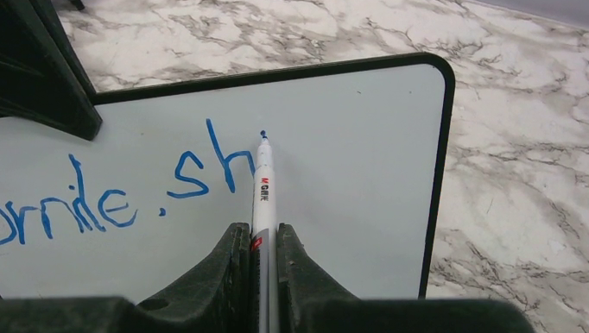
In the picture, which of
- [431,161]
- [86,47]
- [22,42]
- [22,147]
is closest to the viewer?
[22,42]

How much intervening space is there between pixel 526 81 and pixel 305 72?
381mm

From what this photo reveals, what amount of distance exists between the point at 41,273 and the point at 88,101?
0.410ft

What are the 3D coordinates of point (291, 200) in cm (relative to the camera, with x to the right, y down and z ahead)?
(-0.2, 2.1, 22.9)

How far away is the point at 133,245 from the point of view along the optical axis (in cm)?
22.8

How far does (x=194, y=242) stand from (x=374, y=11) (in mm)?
408

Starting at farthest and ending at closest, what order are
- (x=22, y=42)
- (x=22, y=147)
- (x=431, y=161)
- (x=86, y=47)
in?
(x=86, y=47)
(x=431, y=161)
(x=22, y=147)
(x=22, y=42)

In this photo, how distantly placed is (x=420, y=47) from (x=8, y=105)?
0.440 m

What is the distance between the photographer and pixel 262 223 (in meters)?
0.138

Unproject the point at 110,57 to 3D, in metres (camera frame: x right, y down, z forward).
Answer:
(-0.222, -0.132, 0.449)

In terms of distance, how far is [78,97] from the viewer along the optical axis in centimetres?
17.7

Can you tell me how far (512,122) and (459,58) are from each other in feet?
0.337

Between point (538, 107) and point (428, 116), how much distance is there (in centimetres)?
30.4

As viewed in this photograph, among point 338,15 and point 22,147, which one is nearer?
point 22,147

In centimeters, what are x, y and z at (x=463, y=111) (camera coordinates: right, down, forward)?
(19.1, -6.2, 43.5)

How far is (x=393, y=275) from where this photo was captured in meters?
0.271

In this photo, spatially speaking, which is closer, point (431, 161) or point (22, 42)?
point (22, 42)

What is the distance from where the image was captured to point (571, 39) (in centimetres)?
49.9

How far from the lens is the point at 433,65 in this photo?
0.208 metres

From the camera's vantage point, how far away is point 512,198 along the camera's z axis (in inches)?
15.21

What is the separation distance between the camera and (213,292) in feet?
0.255

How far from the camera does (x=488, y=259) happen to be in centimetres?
35.5
